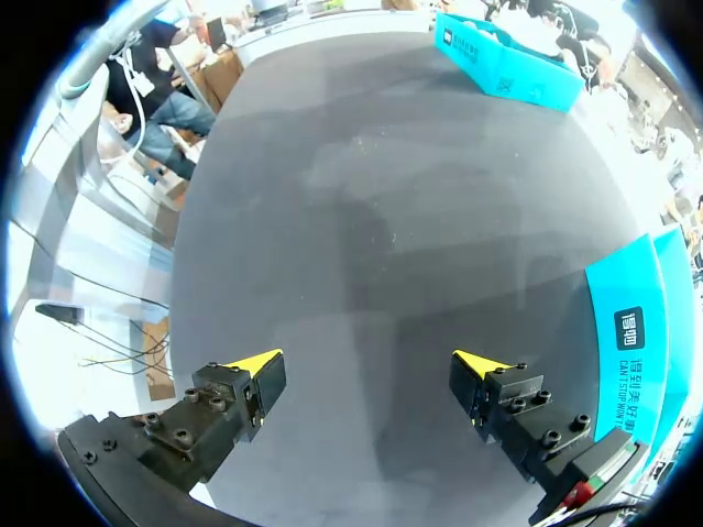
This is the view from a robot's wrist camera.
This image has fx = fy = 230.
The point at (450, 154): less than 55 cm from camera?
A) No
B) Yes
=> B)
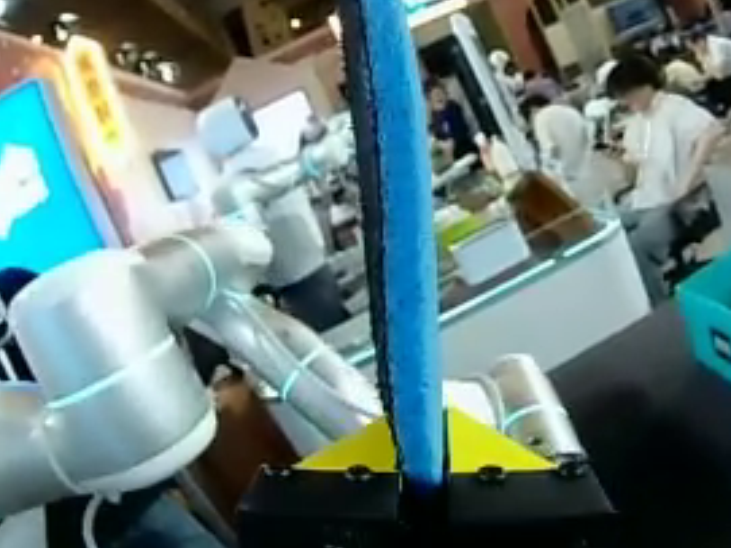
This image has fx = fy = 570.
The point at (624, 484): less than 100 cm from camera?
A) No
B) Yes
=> B)
